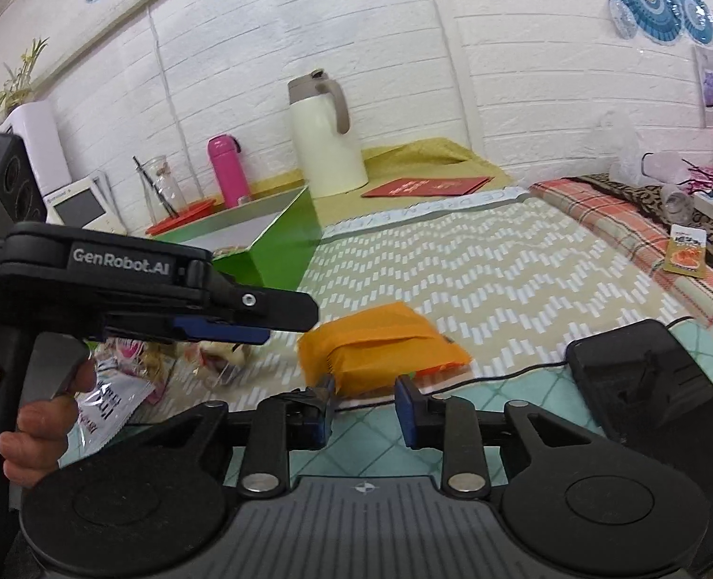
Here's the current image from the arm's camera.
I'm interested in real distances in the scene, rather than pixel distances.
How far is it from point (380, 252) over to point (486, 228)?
about 11.5 centimeters
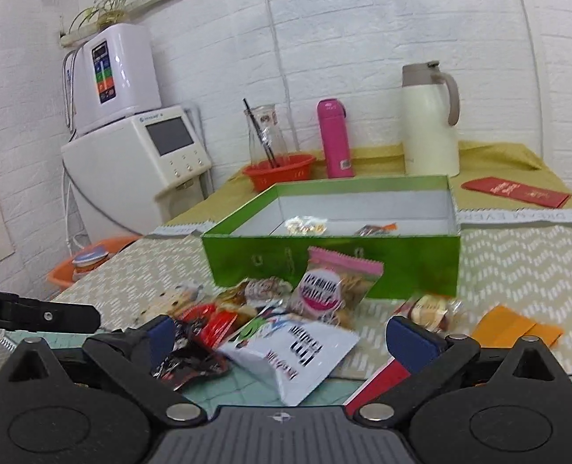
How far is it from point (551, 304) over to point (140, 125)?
about 90.0 centimeters
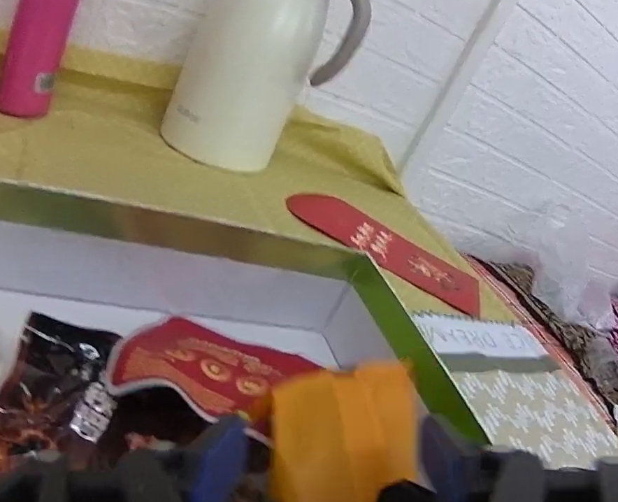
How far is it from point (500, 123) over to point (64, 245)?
about 74.0 centimeters
